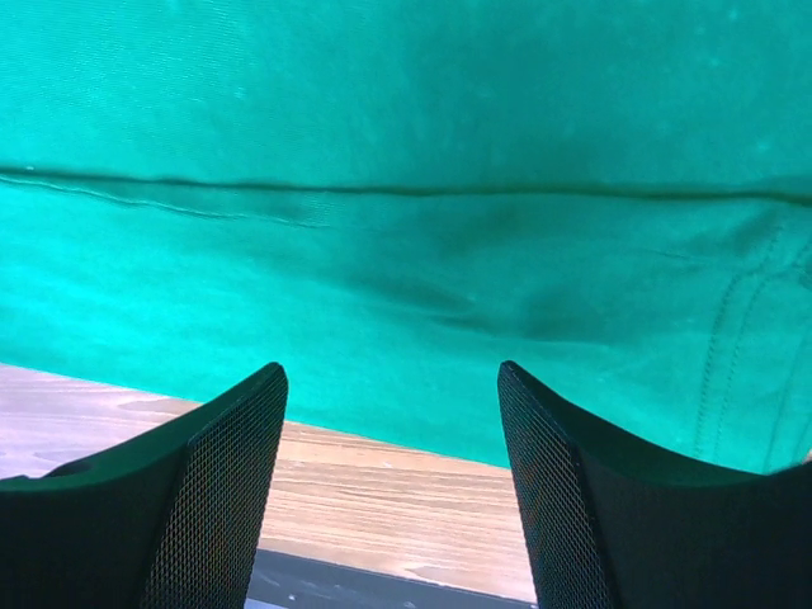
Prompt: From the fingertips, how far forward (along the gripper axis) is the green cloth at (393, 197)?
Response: I'd say 3.6 cm.

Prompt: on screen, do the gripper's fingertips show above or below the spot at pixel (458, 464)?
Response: In the frame, the gripper's fingertips are above the spot at pixel (458, 464).

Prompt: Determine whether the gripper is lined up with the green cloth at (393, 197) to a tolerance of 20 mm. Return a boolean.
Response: False

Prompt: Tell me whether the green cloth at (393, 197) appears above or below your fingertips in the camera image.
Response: In the camera image, the green cloth at (393, 197) is above the fingertips.

